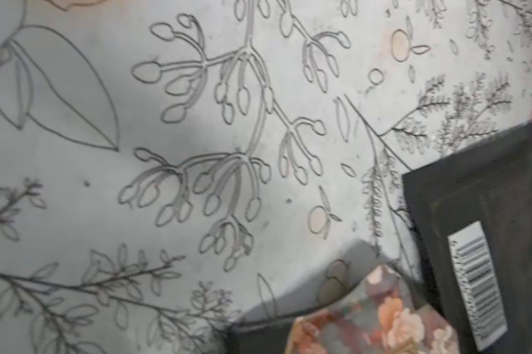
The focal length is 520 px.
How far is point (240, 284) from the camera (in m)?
0.12
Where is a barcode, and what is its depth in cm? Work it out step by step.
Pixel: (467, 243)
Edges: (462, 229), (495, 342)
Span in the image = sqrt((495 - 462)^2 + (342 - 229)^2) = 118 px
True span ≈ 3.6 cm
Distance from the camera = focal length * true span / span in the image = 520 * 3.6 / 118 = 15.9 cm
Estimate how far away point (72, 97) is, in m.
0.09
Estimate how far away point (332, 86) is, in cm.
13.7
